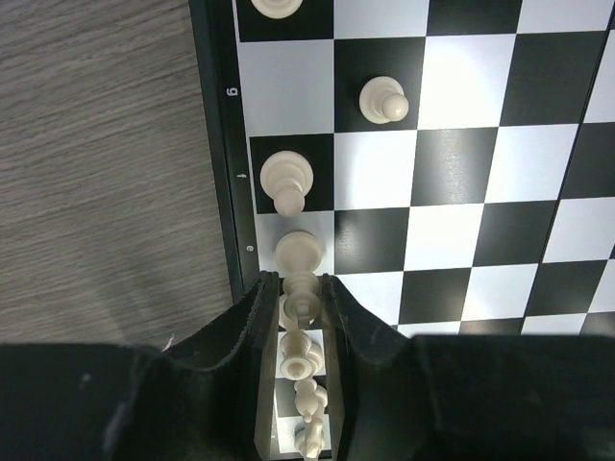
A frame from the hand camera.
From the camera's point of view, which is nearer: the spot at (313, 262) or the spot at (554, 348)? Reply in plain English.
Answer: The spot at (554, 348), by the look of it.
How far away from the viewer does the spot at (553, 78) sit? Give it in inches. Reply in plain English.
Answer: The depth is 5.3 inches.
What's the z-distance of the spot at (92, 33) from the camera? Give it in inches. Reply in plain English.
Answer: It's roughly 5.3 inches from the lens.
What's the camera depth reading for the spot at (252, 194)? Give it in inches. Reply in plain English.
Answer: Its depth is about 5.9 inches.
